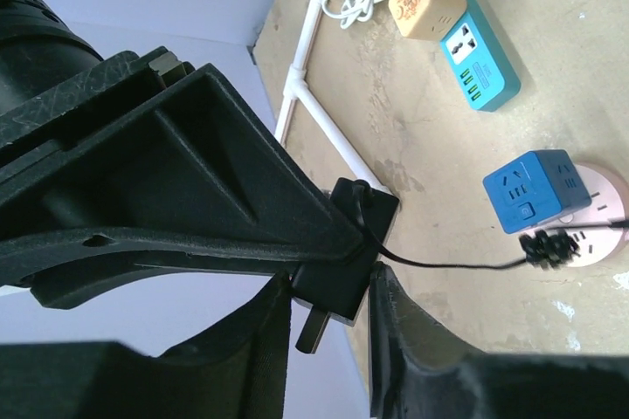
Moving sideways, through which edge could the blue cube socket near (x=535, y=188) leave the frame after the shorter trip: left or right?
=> right
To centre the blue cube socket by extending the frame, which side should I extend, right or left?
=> right
